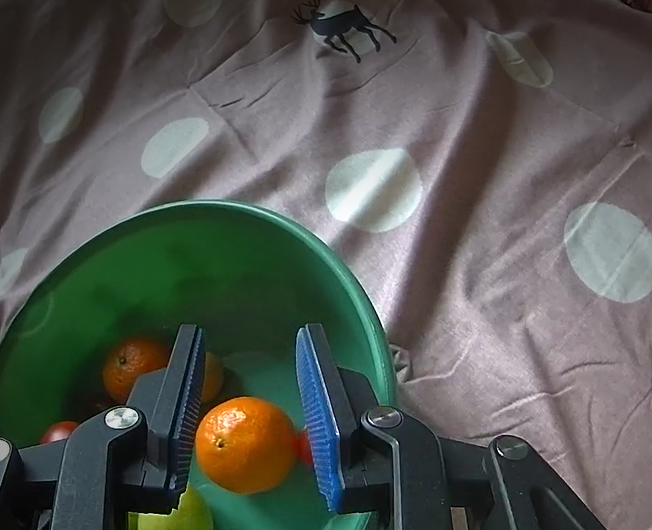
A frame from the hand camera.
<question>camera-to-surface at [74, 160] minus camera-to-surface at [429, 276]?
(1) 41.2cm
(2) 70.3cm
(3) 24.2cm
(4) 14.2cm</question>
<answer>4</answer>
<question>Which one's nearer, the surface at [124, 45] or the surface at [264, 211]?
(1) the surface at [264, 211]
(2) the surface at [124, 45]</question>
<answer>1</answer>
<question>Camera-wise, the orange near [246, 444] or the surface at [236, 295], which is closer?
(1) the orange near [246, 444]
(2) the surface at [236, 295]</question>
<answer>1</answer>
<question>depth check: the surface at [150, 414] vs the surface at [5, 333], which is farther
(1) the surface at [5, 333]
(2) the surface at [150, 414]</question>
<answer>1</answer>
